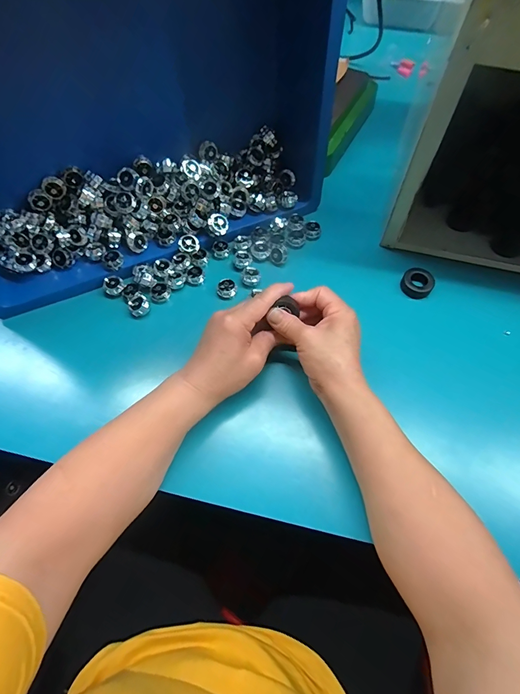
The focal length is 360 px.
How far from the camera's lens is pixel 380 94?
676 mm

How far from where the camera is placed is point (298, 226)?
1.643 feet

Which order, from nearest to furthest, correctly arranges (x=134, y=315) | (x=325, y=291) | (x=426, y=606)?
1. (x=426, y=606)
2. (x=325, y=291)
3. (x=134, y=315)

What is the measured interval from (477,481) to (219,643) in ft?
2.547

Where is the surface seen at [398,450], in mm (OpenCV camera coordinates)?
(112, 84, 289)

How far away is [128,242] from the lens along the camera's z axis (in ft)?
1.477

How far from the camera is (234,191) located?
491mm

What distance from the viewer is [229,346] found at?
33.7 centimetres

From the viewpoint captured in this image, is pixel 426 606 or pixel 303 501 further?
pixel 303 501

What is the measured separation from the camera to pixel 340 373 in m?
0.320

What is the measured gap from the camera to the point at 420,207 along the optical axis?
0.531m

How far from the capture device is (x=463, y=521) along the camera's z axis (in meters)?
0.261

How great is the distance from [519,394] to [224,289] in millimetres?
775

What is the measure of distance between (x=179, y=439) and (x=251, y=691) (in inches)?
8.85

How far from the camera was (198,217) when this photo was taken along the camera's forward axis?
1.492ft

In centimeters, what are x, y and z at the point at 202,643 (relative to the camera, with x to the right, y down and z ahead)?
(-6.2, 32.0, 38.6)

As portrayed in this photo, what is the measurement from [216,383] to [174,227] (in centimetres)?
23.1

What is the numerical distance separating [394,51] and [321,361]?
0.764m

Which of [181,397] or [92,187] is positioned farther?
[92,187]

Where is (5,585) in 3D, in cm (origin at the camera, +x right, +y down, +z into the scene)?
(-17.3, 16.1, 24.2)

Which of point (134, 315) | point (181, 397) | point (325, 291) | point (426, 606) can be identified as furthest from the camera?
point (134, 315)

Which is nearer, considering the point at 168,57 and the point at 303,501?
the point at 303,501

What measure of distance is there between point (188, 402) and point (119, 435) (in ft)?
0.213
